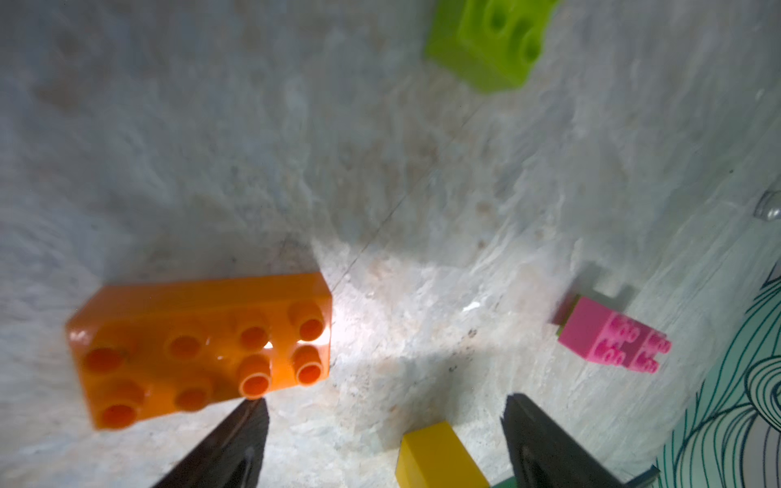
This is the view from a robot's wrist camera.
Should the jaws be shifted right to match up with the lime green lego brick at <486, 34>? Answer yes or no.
Yes.
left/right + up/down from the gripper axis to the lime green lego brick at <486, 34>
Go 0.031 m to the right and 0.105 m up.
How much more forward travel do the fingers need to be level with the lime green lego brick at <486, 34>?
0.040 m in the pointing direction.
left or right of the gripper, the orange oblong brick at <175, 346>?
It's left for the orange oblong brick at <175, 346>.
